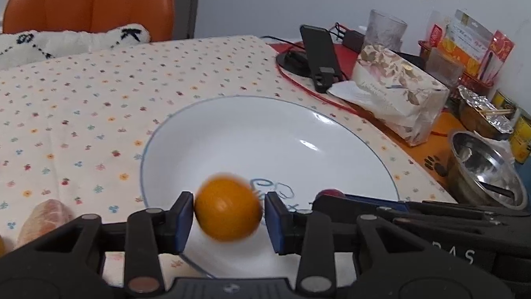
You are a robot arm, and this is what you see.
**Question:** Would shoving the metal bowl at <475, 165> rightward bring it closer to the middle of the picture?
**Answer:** no

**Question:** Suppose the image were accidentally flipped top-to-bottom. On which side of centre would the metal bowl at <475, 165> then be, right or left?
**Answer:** right

